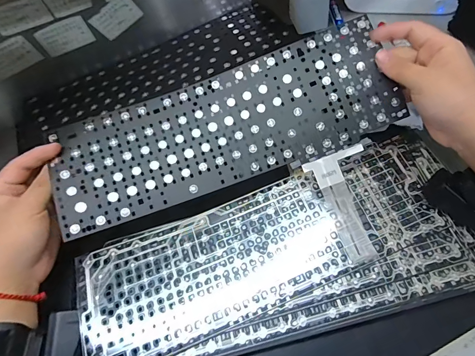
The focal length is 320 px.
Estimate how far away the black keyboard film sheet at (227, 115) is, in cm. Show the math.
Endpoints: (56, 213), (397, 88)
Real span: about 38.2 cm
Span in the image = sqrt((397 - 56)^2 + (213 - 88)^2) = 363 px
Distance from the camera = focal length * real span / span in the image = 320 * 38.2 / 363 = 33.7 cm
